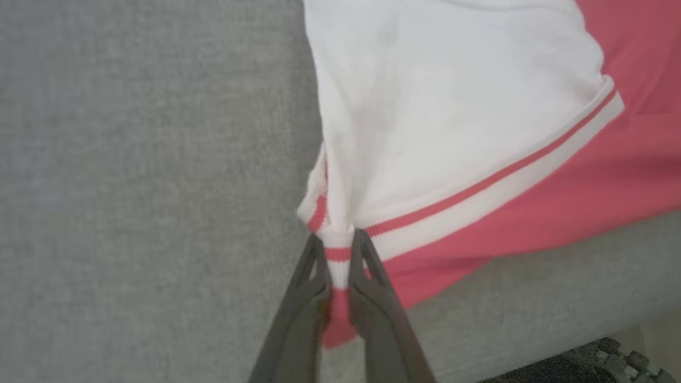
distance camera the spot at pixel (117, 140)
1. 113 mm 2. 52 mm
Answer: 1
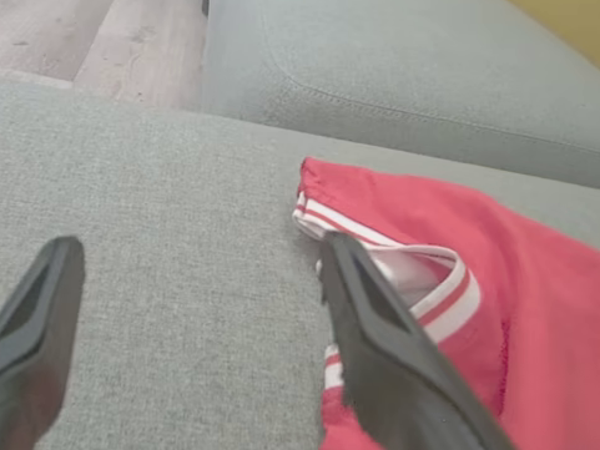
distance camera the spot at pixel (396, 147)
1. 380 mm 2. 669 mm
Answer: 2
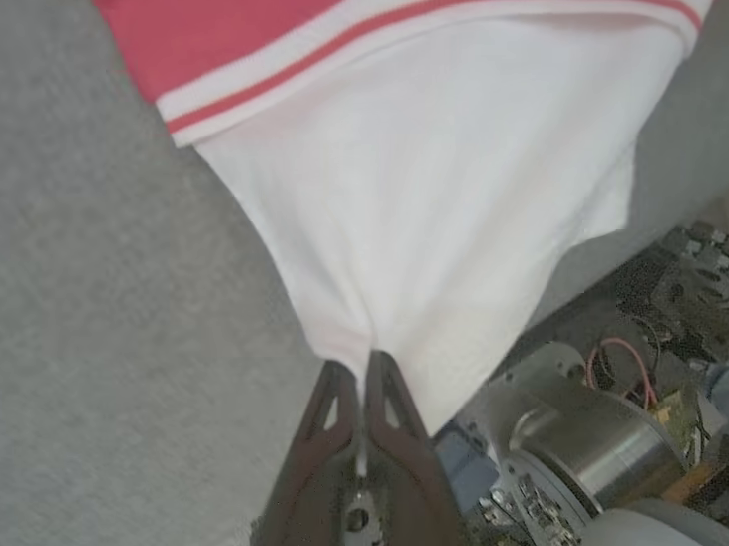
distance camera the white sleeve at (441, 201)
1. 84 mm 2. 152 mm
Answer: 2
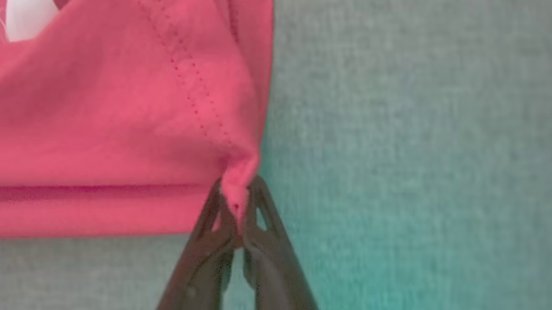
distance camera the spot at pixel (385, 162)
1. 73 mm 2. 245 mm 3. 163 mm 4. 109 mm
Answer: 4
